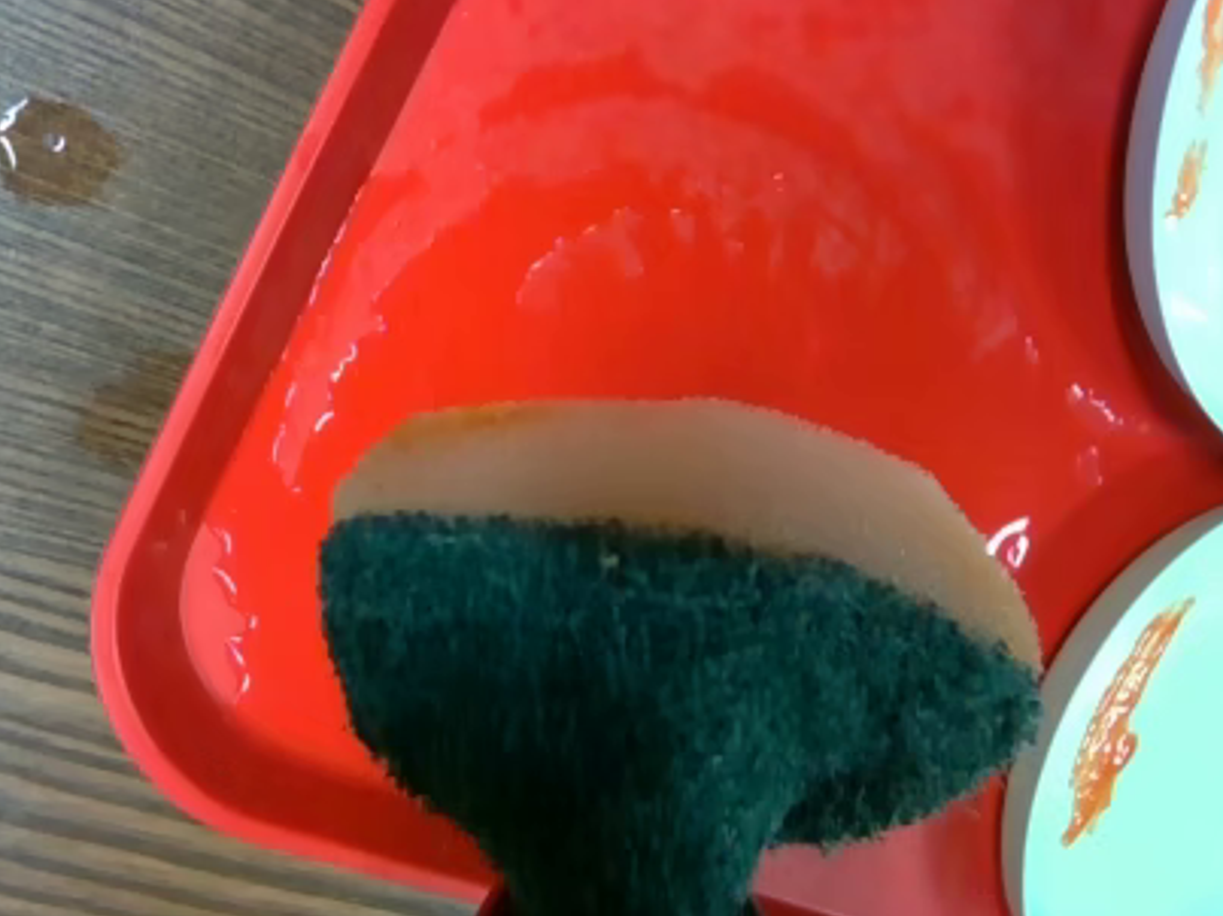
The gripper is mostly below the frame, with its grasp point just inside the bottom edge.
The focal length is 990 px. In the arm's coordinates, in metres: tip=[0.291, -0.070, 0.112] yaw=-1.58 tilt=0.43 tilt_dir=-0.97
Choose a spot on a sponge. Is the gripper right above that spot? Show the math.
Sponge: at (672, 674)
Where the gripper would land: (416, 563)
Offset right in the image: about -0.004 m
Offset up in the image: about 0.029 m, ignoring height (the point only appears below the landing spot because of the viewpoint)
Image right, in the arm's axes = (cos(yaw), sin(yaw)) = (cos(-1.58), sin(-1.58)) = (-0.009, -1.000)
Image up, in the arm's axes = (-sin(yaw), cos(yaw)) = (1.000, -0.009)
Move = offset right * image right + offset up * image up = -0.004 * (-0.009, -1.000) + 0.029 * (1.000, -0.009) = (0.029, 0.004) m
Target = tip + move = (0.291, -0.070) + (0.029, 0.004) = (0.320, -0.066) m
Distance to move = sqrt(0.029^2 + 0.004^2) = 0.029 m
Lined up (within 0.02 m)? 0.029 >= 0.02, so no
